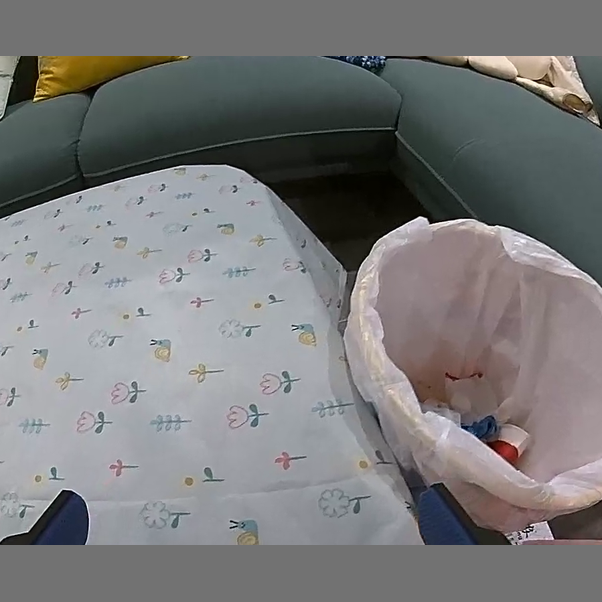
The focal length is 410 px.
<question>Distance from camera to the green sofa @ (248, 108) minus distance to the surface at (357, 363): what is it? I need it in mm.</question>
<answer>529 millimetres</answer>
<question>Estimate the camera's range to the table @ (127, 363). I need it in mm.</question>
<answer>260 millimetres</answer>
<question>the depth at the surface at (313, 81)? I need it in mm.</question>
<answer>830 millimetres</answer>
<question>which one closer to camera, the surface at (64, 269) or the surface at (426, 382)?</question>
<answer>the surface at (64, 269)</answer>
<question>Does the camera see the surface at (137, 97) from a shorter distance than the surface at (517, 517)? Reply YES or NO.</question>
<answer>NO</answer>
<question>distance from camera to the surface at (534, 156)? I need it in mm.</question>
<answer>637 millimetres</answer>
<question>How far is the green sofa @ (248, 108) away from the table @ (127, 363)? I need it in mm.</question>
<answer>675 millimetres</answer>
